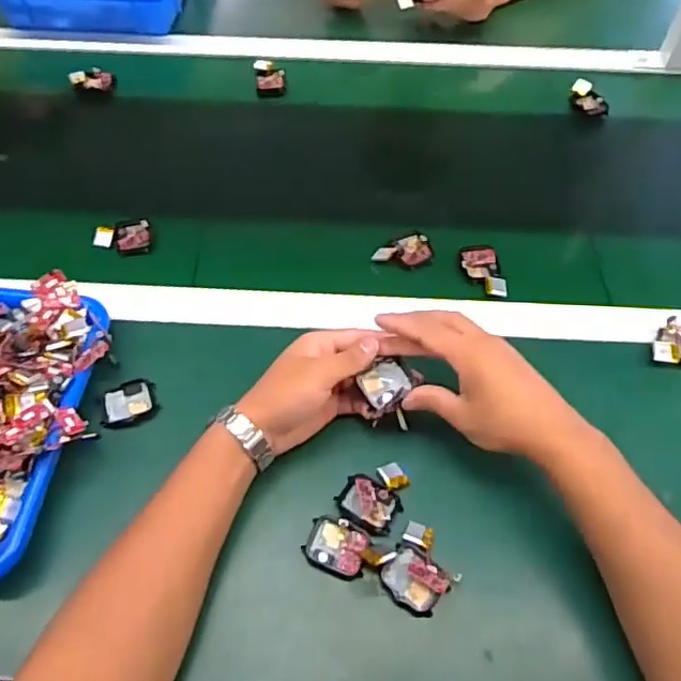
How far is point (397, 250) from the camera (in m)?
0.63
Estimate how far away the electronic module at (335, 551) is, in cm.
46.6
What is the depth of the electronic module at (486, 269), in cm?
61.5
